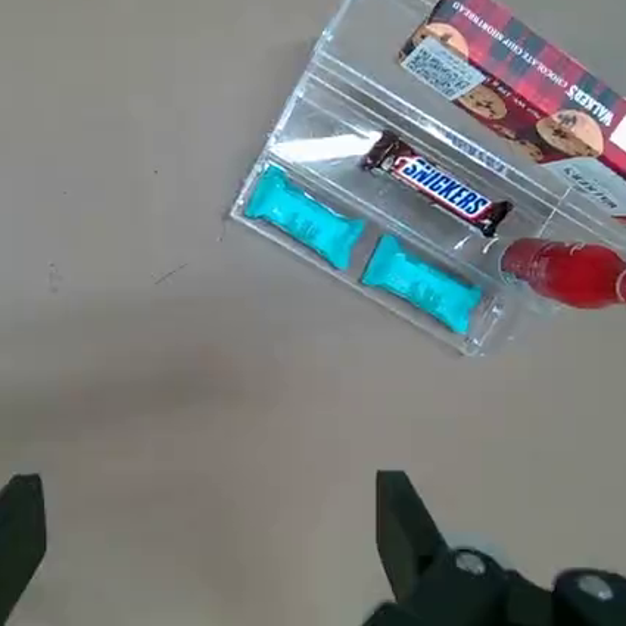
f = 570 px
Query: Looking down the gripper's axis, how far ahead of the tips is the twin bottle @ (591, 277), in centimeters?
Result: 26.7
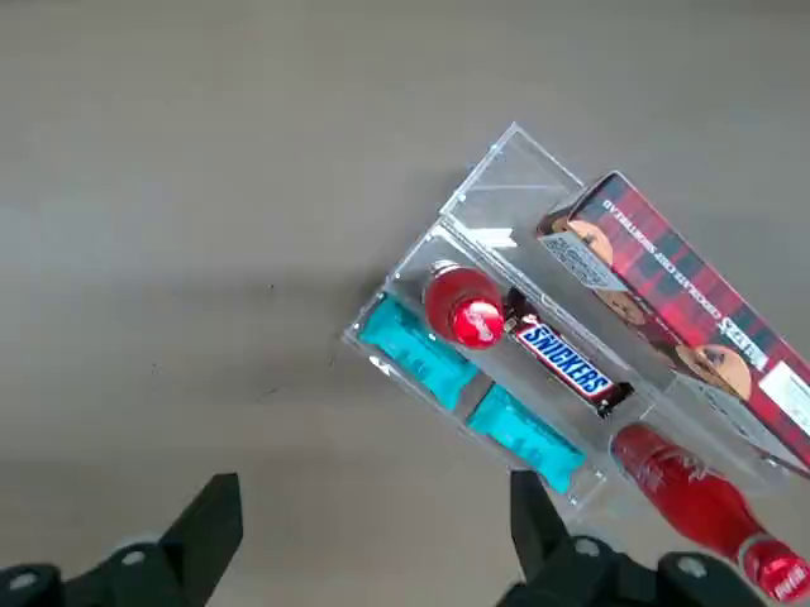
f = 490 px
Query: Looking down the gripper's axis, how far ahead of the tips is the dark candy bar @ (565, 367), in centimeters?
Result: 26.4
